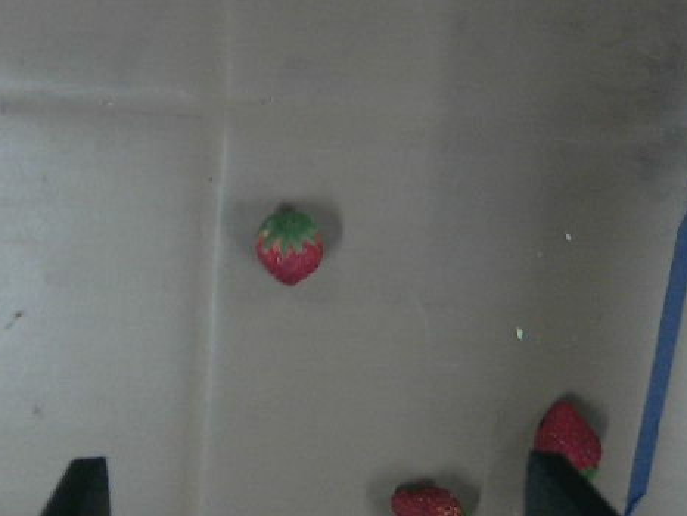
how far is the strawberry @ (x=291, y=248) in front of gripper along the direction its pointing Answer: I'd say 15.8 cm.
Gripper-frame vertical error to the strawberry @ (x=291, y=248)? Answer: Move 3.2 cm up.
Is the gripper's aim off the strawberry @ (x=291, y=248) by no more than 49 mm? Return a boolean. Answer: True
